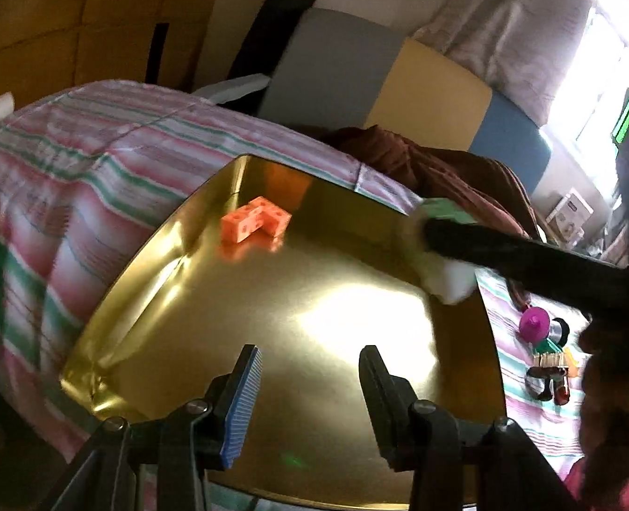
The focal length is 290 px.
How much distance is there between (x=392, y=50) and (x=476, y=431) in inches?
42.83

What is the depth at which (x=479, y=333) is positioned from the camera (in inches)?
9.00

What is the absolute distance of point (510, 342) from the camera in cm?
32.1

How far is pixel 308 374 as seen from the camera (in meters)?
0.192

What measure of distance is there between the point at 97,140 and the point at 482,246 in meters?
0.462

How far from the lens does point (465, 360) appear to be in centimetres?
23.0

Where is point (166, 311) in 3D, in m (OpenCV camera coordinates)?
(-0.106, 0.039, 0.185)

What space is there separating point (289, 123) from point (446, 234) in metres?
0.968

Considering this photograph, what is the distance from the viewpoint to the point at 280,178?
29.9 cm

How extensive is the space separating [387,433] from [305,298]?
172 millimetres

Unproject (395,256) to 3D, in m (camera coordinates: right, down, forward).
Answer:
(0.094, 0.001, 0.328)

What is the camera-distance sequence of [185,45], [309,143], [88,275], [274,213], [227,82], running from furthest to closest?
[185,45] > [227,82] > [309,143] > [274,213] > [88,275]

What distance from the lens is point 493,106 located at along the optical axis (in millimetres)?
819

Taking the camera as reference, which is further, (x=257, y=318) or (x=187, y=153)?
(x=187, y=153)

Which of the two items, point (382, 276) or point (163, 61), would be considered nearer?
point (382, 276)

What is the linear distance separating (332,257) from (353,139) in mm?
336

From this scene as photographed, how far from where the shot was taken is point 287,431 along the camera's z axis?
15.8cm

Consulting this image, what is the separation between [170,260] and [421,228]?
0.177 metres

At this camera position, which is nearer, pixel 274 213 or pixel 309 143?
pixel 274 213

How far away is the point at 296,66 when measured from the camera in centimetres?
86.3

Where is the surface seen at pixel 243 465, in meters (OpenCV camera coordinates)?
(-0.042, 0.124, 0.134)

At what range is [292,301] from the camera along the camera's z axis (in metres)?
0.232

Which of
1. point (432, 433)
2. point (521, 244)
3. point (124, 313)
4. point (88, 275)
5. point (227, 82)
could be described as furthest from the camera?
point (227, 82)
